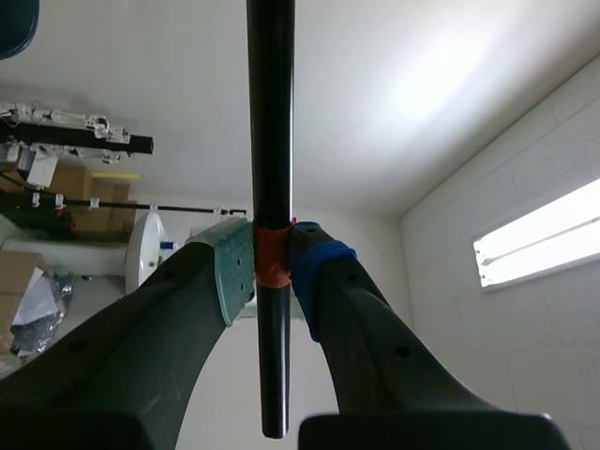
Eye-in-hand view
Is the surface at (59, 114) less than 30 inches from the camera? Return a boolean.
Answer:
false
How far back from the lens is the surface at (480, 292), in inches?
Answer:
Depth: 81.0 inches.
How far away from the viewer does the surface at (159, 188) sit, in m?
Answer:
2.502 meters, roughly.
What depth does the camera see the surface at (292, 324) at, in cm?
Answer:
It's 260.6 centimeters away.
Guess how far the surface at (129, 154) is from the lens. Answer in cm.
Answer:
Roughly 179.3 centimeters from the viewpoint.
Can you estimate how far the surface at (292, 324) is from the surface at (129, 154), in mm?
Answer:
I'd say 1544 millimeters.
